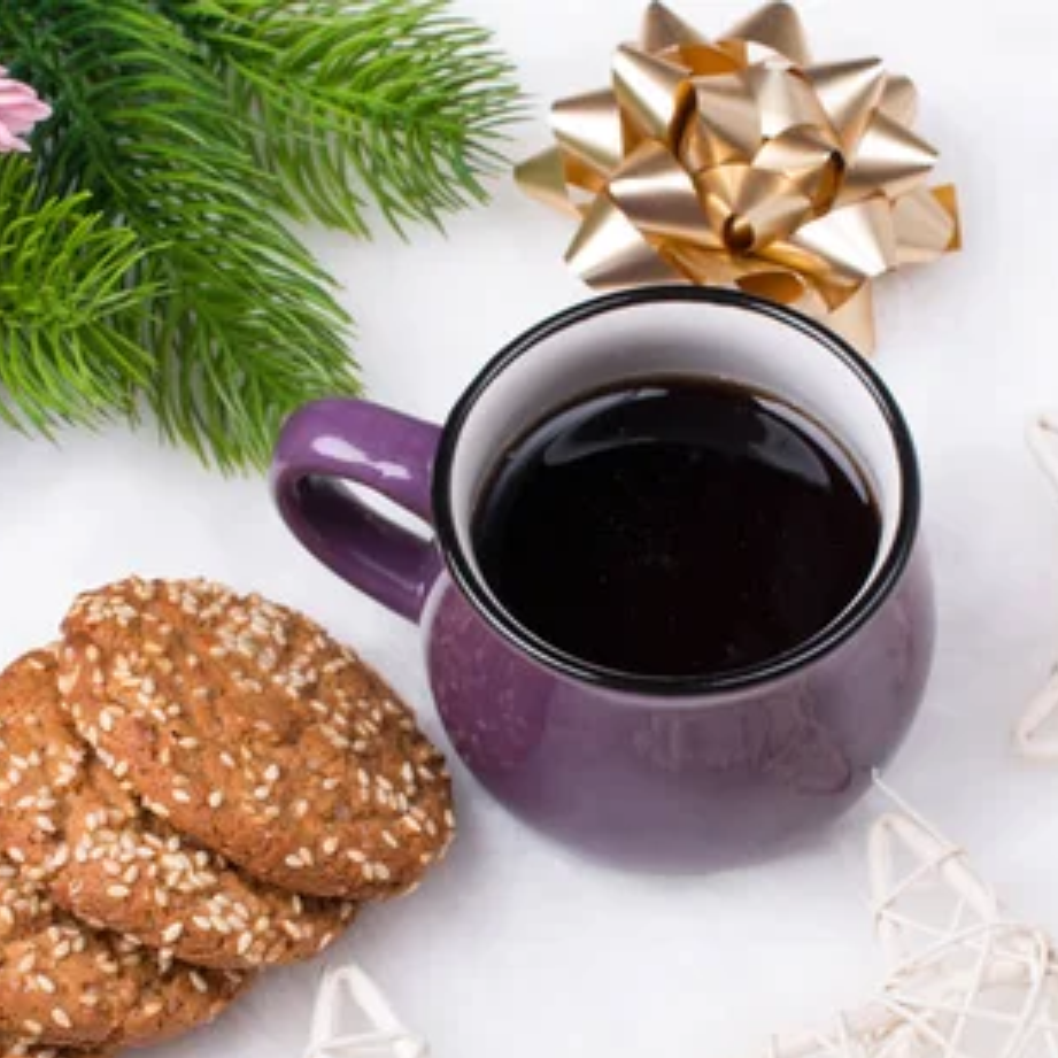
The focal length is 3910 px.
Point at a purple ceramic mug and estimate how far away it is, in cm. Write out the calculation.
Location: (597, 715)
Edges: (315, 404), (873, 770)
Apparent size = √((873 - 315)² + (770 - 404)²) = 667 px
Real size ≈ 11.5 cm
Depth = focal length × real size / apparent size = 3910 × 11.5 / 667 = 67.4 cm
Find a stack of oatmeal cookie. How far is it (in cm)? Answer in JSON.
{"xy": [12, 911], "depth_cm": 67.7}
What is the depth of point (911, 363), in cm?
76.3
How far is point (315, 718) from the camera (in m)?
0.69
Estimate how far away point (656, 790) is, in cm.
67.0
